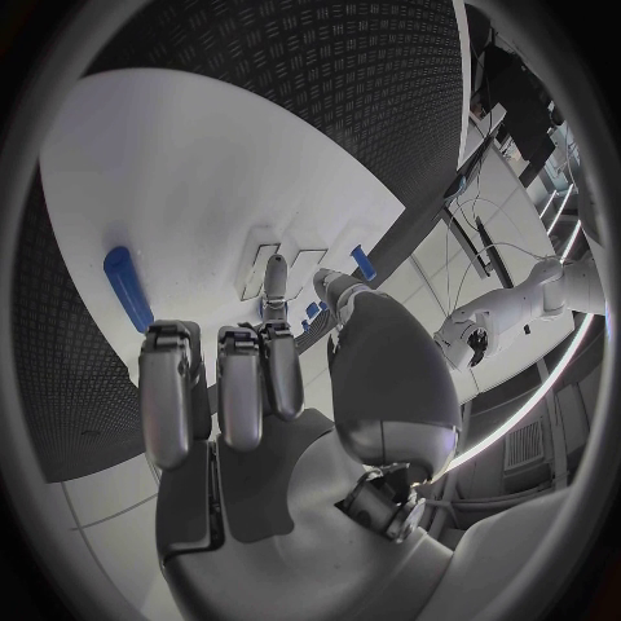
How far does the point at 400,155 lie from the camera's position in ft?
0.482

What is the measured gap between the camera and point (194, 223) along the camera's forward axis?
0.081 metres

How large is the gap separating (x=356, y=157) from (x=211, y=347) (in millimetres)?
224

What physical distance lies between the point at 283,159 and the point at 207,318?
131 mm

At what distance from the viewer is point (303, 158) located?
0.309 ft

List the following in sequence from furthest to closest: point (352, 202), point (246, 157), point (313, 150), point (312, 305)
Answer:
point (312, 305) → point (352, 202) → point (313, 150) → point (246, 157)

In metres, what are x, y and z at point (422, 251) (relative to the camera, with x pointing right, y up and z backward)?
(0.885, 0.357, -1.123)

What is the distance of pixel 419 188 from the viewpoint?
0.811 feet

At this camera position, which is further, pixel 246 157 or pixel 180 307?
pixel 180 307

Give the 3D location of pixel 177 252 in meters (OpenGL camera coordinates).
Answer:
(-0.077, 0.028, -0.086)

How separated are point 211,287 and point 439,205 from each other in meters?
0.744

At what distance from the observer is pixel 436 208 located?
0.516 m

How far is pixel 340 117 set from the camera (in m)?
0.084

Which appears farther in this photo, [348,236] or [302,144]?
[348,236]

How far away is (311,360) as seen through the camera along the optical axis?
5.064 ft

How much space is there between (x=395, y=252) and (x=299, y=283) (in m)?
0.550

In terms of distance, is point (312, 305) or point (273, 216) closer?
point (273, 216)

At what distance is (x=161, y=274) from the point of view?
0.282 feet

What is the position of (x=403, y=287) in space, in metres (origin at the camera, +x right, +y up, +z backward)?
(0.786, 0.145, -1.281)

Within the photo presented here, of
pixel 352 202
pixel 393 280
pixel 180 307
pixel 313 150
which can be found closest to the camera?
pixel 313 150

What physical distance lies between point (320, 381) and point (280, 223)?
59.53 inches

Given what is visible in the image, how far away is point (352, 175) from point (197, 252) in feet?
0.435

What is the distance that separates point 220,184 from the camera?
7.6cm
